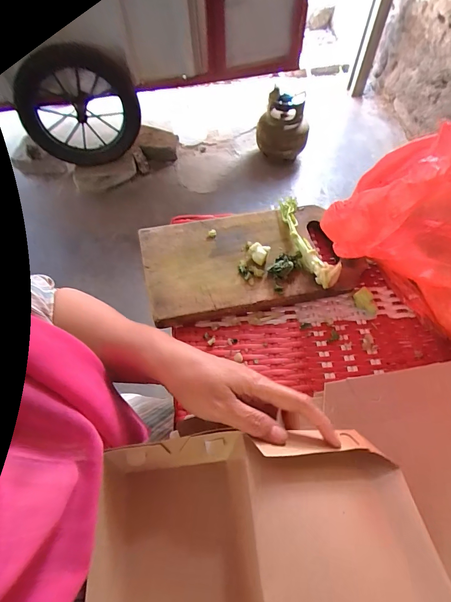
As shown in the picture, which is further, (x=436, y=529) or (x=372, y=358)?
(x=372, y=358)

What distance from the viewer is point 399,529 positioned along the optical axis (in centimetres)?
26.8

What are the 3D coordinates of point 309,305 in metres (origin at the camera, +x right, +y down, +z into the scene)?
(0.105, 0.006, 0.445)

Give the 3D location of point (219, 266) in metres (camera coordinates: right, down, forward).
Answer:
(-0.007, -0.043, 0.449)

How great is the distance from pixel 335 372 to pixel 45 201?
1726 millimetres

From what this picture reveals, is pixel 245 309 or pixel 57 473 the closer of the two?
pixel 57 473

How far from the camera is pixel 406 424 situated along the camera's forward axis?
36.3 cm

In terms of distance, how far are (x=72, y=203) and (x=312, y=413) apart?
171.8cm

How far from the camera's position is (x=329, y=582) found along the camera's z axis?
0.241 meters

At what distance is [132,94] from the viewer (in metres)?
1.394

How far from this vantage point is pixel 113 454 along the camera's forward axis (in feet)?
0.915

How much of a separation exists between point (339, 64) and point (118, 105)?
153.6 centimetres

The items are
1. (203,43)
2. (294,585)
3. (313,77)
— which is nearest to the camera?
(294,585)

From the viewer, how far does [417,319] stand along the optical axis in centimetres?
43.6

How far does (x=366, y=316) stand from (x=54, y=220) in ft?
5.601

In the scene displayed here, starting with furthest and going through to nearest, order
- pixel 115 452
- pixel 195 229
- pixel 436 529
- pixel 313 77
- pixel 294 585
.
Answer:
pixel 313 77, pixel 195 229, pixel 436 529, pixel 115 452, pixel 294 585

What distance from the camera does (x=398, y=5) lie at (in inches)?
80.41

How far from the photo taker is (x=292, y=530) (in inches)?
10.09

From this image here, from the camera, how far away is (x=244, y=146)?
1.788 m

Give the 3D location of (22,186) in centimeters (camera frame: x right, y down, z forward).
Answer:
(-94.4, -53.5, 165.4)

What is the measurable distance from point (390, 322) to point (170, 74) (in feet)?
5.228

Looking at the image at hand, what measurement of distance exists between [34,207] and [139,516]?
1.767 meters

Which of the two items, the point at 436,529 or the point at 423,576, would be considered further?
the point at 436,529
